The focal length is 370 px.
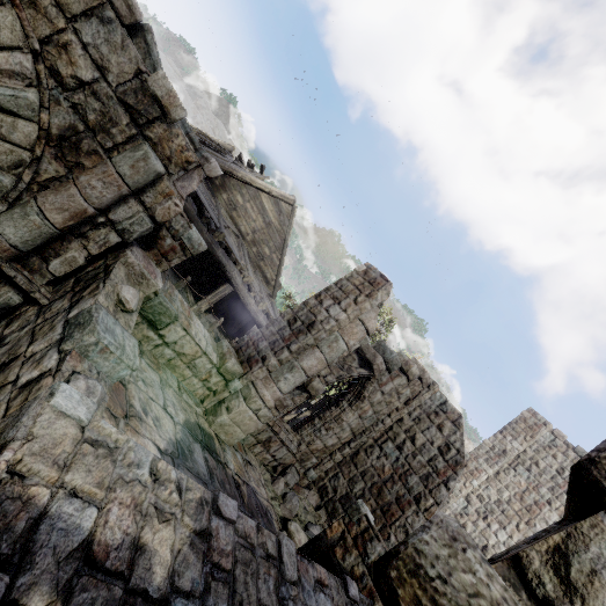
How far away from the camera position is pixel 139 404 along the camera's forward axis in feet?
19.2

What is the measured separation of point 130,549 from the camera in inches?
99.5

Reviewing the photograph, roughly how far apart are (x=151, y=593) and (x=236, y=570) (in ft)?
3.04

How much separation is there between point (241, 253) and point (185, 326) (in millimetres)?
7930

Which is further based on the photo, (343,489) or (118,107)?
(343,489)

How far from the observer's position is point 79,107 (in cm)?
420

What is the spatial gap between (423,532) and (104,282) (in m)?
4.64

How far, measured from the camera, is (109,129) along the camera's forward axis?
444 centimetres

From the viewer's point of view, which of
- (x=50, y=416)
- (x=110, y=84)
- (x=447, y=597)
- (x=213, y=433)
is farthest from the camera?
(x=213, y=433)

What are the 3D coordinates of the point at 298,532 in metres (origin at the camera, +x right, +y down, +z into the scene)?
(-0.11, 5.46, 9.31)

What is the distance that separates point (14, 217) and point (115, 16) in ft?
8.49

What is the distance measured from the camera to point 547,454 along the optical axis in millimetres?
19305

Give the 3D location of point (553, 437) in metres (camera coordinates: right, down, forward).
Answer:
(12.94, 6.87, 19.73)

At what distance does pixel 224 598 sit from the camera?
118 inches

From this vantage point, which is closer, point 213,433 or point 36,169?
point 36,169

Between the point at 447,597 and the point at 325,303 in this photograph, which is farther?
the point at 325,303

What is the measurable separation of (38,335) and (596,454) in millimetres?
5229

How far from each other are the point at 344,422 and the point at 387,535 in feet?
10.2

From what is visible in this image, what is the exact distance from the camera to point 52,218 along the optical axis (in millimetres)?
4471

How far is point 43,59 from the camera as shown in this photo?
3853mm

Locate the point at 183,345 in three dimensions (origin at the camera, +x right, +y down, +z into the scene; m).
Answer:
(-2.52, 0.87, 7.89)

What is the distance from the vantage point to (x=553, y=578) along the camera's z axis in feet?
4.88

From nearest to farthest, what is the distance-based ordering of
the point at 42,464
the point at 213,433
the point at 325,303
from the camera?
the point at 42,464 < the point at 213,433 < the point at 325,303
